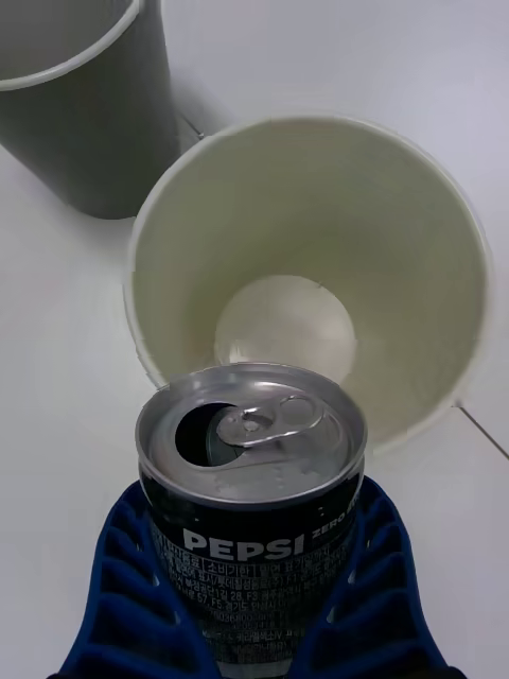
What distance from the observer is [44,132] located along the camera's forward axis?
311 millimetres

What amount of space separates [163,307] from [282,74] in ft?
1.32

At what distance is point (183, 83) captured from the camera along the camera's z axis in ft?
1.71

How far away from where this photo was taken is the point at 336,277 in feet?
1.43

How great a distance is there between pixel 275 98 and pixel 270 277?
0.24 metres

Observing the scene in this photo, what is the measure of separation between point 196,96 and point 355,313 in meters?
0.34

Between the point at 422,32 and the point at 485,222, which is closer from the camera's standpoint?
the point at 485,222

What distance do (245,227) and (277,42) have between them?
1.112 ft

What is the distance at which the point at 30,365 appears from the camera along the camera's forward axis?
454mm

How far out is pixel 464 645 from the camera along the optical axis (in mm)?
392

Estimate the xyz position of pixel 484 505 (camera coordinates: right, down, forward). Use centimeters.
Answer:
(23.9, 16.6, 42.1)

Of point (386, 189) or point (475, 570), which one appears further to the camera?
point (475, 570)

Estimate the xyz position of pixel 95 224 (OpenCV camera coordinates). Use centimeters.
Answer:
(-18.1, -13.9, 48.7)

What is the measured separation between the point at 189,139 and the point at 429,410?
43.9 cm

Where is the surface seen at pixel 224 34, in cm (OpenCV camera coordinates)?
(-3.3, -40.0, 53.3)

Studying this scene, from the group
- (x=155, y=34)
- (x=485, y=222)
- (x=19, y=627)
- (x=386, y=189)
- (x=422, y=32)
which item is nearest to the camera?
(x=386, y=189)

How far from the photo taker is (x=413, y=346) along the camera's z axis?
1.057ft

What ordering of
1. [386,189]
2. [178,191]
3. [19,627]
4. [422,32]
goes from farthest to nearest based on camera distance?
[422,32], [19,627], [386,189], [178,191]

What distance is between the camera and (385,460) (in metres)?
0.43

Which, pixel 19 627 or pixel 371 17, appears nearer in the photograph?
pixel 19 627

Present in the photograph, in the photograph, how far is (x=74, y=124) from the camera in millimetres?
311

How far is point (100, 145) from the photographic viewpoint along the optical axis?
1.144 feet

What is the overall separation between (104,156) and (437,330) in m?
0.31
